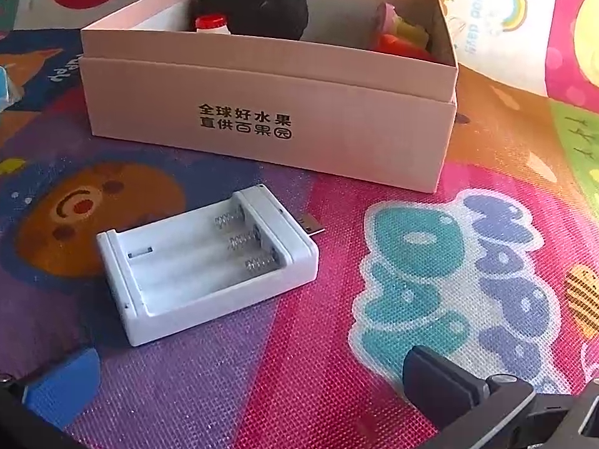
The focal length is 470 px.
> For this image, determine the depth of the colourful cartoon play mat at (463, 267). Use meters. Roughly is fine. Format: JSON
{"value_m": 0.18}
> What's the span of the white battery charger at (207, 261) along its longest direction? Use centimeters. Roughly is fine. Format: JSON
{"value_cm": 7}
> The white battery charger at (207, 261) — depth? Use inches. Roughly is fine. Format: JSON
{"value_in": 7}
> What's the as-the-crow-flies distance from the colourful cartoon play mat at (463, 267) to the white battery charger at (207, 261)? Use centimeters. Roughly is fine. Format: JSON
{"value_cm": 11}
